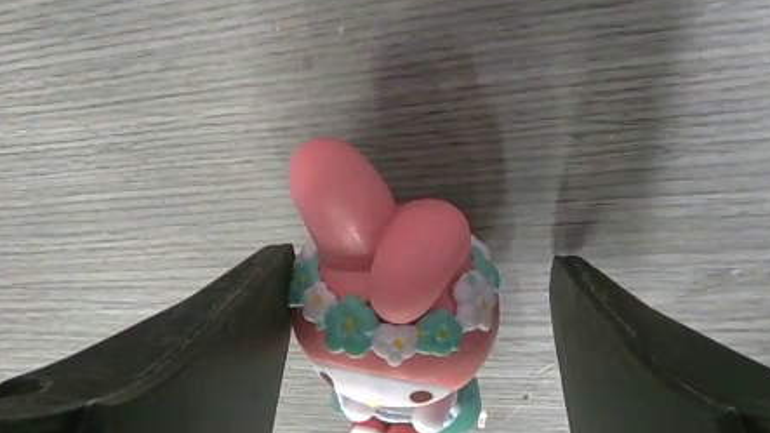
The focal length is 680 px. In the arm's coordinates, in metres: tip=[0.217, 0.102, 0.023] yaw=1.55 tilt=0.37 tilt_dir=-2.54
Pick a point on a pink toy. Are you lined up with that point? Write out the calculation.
Pink toy: pixel (391, 284)
Going straight down, the gripper lands at: (419, 265)
Error right in the image ≈ 0.001 m
Error up in the image ≈ 0.015 m, after correcting for the viewing angle (in raw pixels, the point is below the landing spot)
Image right, in the arm's axes = (cos(yaw), sin(yaw)) = (cos(1.55), sin(1.55)) = (0.021, 1.000)
Image up, in the arm's axes = (-sin(yaw), cos(yaw)) = (-1.000, 0.021)
Move = error right · image right + error up · image up = 0.001 · (0.021, 1.000) + 0.015 · (-1.000, 0.021) = (-0.015, 0.001) m
Target = tip + move = (0.217, 0.102) + (-0.015, 0.001) = (0.202, 0.103) m
Distance to move = √((-0.015)² + 0.001²) = 0.015 m
Lined up (within 0.02 m)? 0.015 < 0.02, so yes
